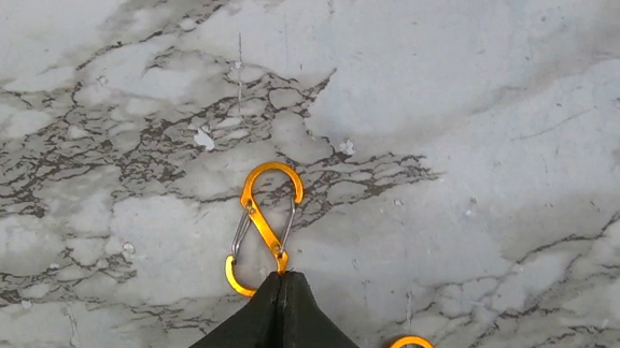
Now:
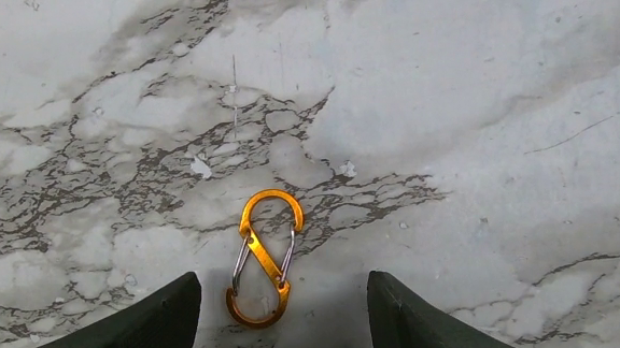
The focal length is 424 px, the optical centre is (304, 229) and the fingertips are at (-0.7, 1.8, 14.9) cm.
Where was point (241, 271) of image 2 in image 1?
[241, 241]
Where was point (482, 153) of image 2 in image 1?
[473, 137]
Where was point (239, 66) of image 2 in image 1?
[245, 43]
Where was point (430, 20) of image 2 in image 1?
[427, 12]
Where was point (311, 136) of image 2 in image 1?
[313, 115]
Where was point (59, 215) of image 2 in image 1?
[58, 181]
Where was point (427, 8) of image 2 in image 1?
[425, 0]
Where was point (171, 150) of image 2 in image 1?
[175, 122]
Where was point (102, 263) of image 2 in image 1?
[100, 230]
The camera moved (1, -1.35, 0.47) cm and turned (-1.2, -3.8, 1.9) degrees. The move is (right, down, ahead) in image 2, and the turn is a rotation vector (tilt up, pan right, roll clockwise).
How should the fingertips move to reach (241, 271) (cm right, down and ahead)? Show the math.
Match in image 1: (241, 241)
Lens distortion: small
Corrected for the turn = (241, 241) rotated by (1.2, 3.8, -1.9) degrees = (270, 234)
Parallax in y = 234 - 271 = -37 px
Pixels from centre = 234 - 229 = 5 px
Depth = (focal length * move down - pixels from centre * move ahead) / parallax = (424 * (-1.35) - 5 * 0.47) / (-37) = (-572.4 - 2.35) / (-37) = -574.75 / (-37) = 15.5 cm
Right of the camera = (x - centre x) * depth / focal length = (241 - 304) * 15.5 / 424 = -2.3 cm
Down from the camera = (y - centre y) * depth / focal length = (271 - 229) * 15.5 / 424 = 1.5 cm
From the fingertips = (right, down, depth) - fingertips = (-2.3, 1.5, 15.5) - (-0.7, 1.8, 14.9) = (-1.6, -0.3, 0.6) cm
Between the fingers? maybe
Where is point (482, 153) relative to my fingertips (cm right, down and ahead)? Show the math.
Match in image 1: (473, 137)
Lens distortion: small
Corrected for the turn = (473, 137) rotated by (1.2, 3.8, -1.9) degrees = (504, 119)
Parallax in y = 119 - 153 = -34 px
Pixels from centre = 119 - 229 = -110 px
Depth = (focal length * move down - pixels from centre * move ahead) / parallax = (424 * (-1.35) - (-110) * 0.47) / (-34) = (-572.4 - (-51.7)) / (-34) = -520.7 / (-34) = 15.3 cm
Right of the camera = (x - centre x) * depth / focal length = (482 - 304) * 15.3 / 424 = 6.4 cm
Down from the camera = (y - centre y) * depth / focal length = (153 - 229) * 15.3 / 424 = -2.7 cm
From the fingertips = (right, down, depth) - fingertips = (6.4, -2.7, 15.3) - (-0.7, 1.8, 14.9) = (7.1, -4.5, 0.4) cm
Between the fingers? no
